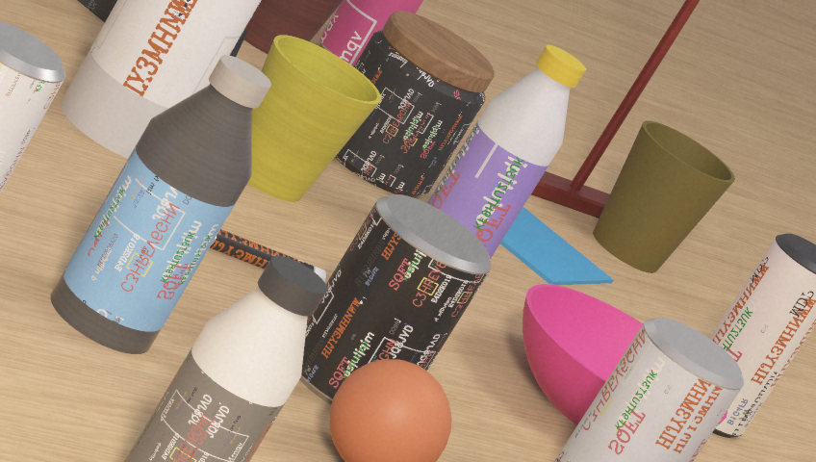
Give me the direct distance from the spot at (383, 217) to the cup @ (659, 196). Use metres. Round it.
0.6
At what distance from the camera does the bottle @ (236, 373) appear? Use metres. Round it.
1.4
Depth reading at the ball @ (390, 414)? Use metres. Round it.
1.6
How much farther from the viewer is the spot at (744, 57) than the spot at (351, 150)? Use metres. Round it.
1.0
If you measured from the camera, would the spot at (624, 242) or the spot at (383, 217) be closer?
spot at (383, 217)
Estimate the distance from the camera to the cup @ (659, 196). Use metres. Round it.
2.2
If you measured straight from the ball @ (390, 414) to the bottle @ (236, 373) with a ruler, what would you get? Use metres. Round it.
0.2
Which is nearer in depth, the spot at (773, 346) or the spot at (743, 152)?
spot at (773, 346)
